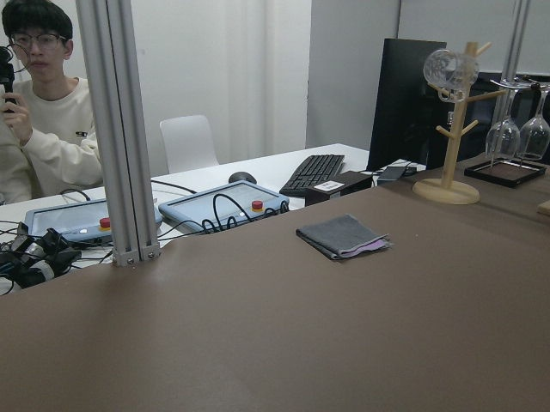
Length of the straight line joining the surface at x=351, y=149 and the surface at x=339, y=220? Answer: I'd say 99.2 centimetres.
Camera-to-surface at x=339, y=220 range? Answer: It's about 76.6 centimetres away.
Quick check: how far is the surface at x=46, y=351 from the surface at x=139, y=176? Answer: The distance is about 25.5 centimetres.
Could you work out the distance between the surface at x=168, y=35 and the surface at x=379, y=152? Answer: Around 192.2 centimetres.
Nearer to camera: the surface at x=46, y=351, or the surface at x=379, y=152? Answer: That would be the surface at x=46, y=351.
How far off is the surface at x=168, y=35 from whoever took this picture? Answer: It's about 242.8 centimetres away.
So how far away from us is the surface at x=139, y=176 in this picture? Answer: 58.3 centimetres or so.
Is the surface at x=351, y=149 farther from the camera than the surface at x=523, y=362, or is it the other way around? Answer: The farther one is the surface at x=351, y=149.
